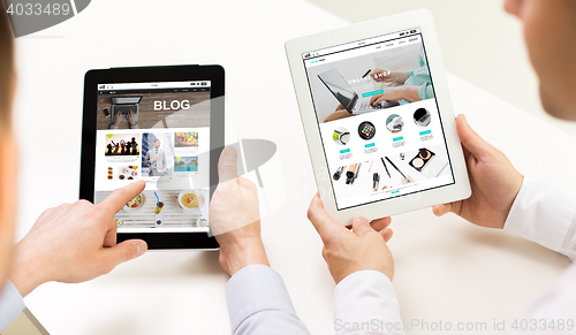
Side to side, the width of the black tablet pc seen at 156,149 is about 18 cm.
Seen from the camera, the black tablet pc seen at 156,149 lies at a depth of 54 cm.
